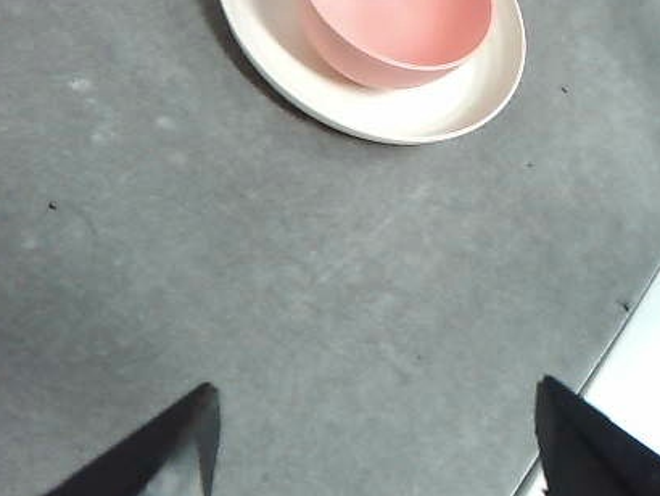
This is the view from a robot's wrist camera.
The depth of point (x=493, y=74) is 47 centimeters.
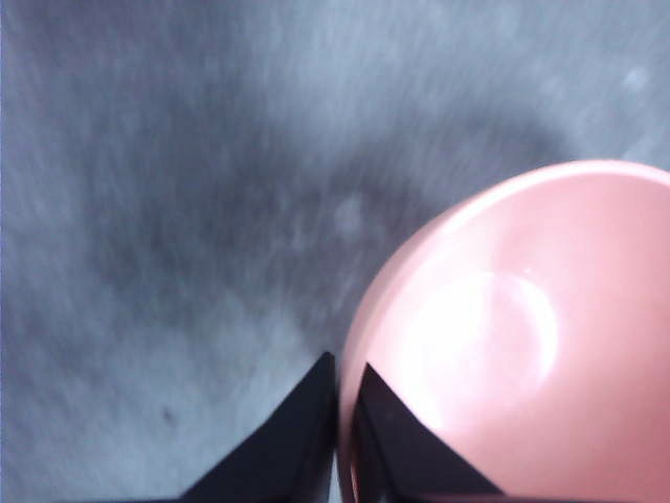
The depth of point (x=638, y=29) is 19 centimeters.
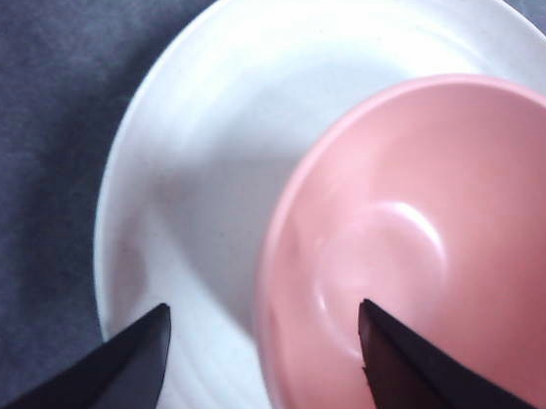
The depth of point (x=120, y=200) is 13 centimeters.
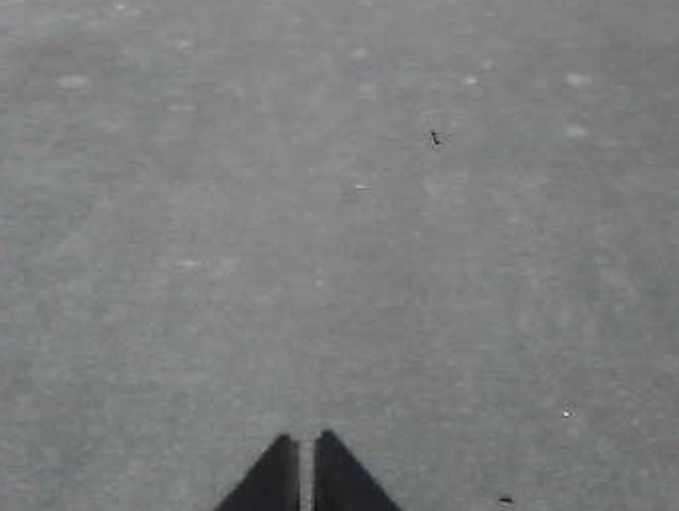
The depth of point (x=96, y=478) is 27 centimeters.
